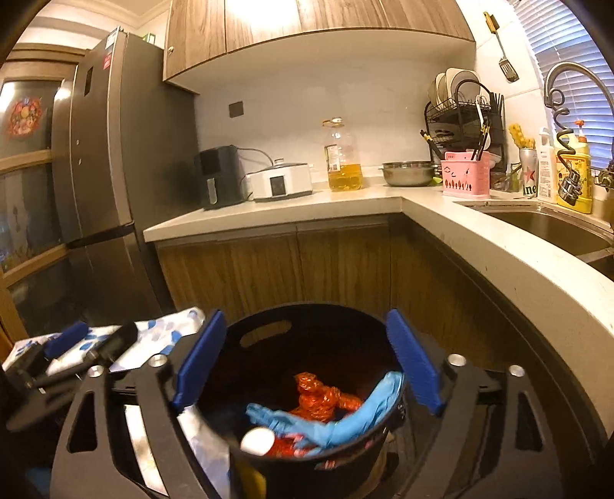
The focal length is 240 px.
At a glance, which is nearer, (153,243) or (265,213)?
(265,213)

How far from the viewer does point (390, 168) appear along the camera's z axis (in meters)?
0.98

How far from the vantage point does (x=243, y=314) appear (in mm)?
893

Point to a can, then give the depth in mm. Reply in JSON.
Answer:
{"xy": [257, 441], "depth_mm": 229}

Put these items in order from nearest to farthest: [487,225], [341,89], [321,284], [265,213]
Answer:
[487,225]
[265,213]
[321,284]
[341,89]

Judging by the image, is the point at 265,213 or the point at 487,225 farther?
the point at 265,213

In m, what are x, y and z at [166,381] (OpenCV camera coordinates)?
(-0.051, 0.048, 0.067)

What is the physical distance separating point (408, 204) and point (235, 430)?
616mm

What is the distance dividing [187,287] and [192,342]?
0.93m

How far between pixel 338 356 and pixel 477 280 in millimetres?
244

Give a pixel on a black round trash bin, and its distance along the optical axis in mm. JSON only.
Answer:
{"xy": [265, 326], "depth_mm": 328}

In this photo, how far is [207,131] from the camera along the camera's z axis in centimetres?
120.8

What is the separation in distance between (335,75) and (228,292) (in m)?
1.22

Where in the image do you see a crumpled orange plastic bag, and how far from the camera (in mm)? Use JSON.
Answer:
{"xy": [324, 395], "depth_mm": 318}

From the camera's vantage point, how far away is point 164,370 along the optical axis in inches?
2.66

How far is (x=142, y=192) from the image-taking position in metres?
0.81

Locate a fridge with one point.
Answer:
(104, 173)

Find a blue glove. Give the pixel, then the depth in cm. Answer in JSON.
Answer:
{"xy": [345, 422], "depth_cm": 18.7}

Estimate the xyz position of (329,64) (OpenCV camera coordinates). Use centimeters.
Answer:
(12.8, -103.1, 100.6)

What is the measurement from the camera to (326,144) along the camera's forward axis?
3.243 feet

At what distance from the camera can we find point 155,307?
84.5 centimetres

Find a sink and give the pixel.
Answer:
(557, 230)

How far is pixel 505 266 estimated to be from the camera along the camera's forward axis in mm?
186
